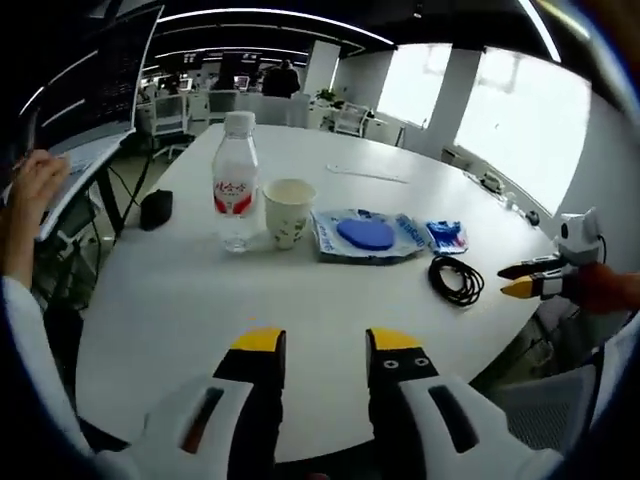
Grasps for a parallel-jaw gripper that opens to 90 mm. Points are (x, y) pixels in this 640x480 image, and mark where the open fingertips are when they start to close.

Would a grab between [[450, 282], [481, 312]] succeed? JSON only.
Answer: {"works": true}

